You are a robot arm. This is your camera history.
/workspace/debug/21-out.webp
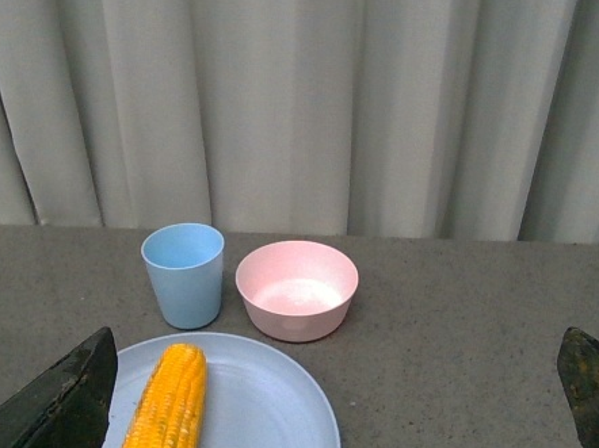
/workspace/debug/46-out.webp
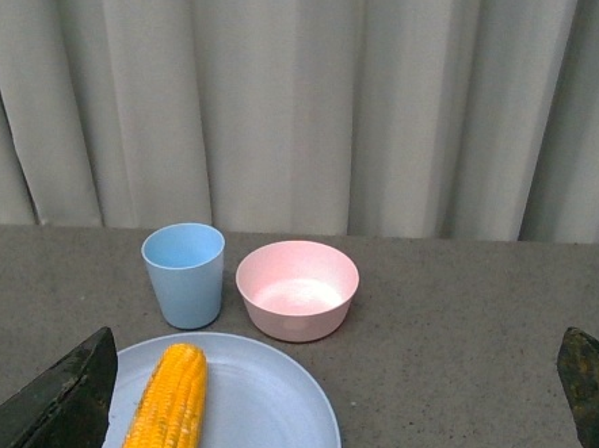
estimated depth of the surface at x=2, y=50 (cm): 54.3
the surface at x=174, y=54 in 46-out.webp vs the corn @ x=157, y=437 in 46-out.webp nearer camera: corn @ x=157, y=437 in 46-out.webp
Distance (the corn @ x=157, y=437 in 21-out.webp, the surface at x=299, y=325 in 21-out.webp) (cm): 17.4
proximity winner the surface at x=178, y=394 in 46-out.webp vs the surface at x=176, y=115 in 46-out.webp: surface at x=178, y=394 in 46-out.webp
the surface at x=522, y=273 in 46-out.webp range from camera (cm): 61.6
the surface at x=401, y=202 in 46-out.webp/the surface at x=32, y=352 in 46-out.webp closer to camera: surface at x=32, y=352 in 46-out.webp
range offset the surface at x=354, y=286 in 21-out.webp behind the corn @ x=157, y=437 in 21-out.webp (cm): 15.9
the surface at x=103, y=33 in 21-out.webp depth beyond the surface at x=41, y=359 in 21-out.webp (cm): 7.6
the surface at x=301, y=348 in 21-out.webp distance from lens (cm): 51.0
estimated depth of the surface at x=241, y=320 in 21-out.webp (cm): 54.2
